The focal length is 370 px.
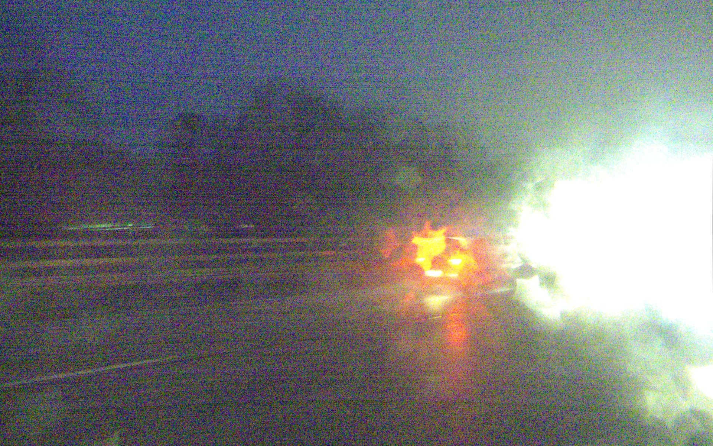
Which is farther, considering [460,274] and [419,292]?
[460,274]

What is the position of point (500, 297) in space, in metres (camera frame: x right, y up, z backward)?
(3.13, -1.54, -8.12)

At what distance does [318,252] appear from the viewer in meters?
11.4

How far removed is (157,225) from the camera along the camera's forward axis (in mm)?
32019

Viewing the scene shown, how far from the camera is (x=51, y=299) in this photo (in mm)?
8013

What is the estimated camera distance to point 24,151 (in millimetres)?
29130

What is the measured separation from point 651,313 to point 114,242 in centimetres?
1234

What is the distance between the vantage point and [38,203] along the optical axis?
87.1 ft

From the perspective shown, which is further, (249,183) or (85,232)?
(249,183)

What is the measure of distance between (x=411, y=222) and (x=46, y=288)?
3725cm

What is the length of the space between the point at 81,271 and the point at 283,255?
4.72m

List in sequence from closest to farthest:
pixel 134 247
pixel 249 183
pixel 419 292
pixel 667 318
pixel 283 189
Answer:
pixel 667 318
pixel 419 292
pixel 134 247
pixel 283 189
pixel 249 183

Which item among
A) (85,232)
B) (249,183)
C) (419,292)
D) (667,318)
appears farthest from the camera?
(249,183)

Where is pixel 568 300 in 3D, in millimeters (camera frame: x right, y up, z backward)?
(4419, -1524, -7708)

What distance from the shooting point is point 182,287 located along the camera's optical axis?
9444mm

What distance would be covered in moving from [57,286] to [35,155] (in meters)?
26.8

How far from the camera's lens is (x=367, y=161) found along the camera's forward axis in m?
47.2

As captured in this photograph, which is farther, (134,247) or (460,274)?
(134,247)

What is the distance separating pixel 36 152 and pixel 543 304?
1496 inches

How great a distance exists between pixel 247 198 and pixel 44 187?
19079 mm

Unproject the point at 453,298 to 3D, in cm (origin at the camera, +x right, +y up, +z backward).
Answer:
(208, -155, -808)

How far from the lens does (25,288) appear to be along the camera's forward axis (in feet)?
24.8

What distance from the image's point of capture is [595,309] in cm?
672
